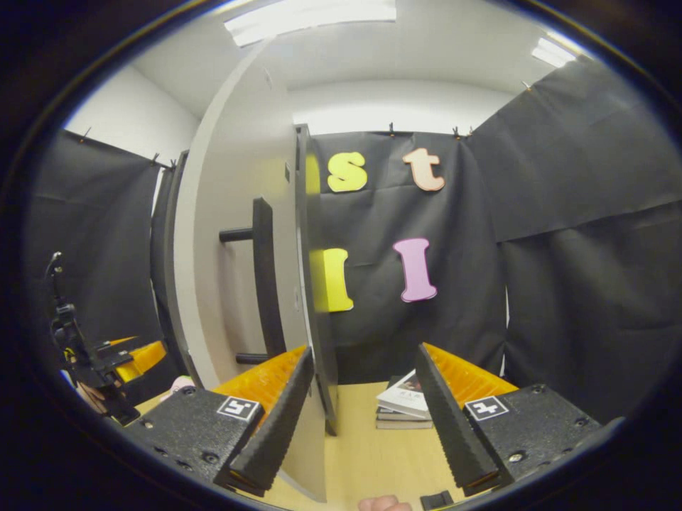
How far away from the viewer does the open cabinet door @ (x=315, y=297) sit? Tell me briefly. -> Roughly 48.8 cm from the viewpoint.
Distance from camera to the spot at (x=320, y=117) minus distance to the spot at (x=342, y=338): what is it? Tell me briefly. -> That's about 20.3 cm.
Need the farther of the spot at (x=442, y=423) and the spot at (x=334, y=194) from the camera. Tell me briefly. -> The spot at (x=334, y=194) sits farther back.
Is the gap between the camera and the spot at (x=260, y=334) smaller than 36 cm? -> Yep.
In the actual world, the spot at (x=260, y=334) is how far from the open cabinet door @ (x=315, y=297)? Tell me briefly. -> Straight line: 29.0 cm.
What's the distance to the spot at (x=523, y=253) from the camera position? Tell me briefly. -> The camera is 71.6 cm from the spot at (x=523, y=253).
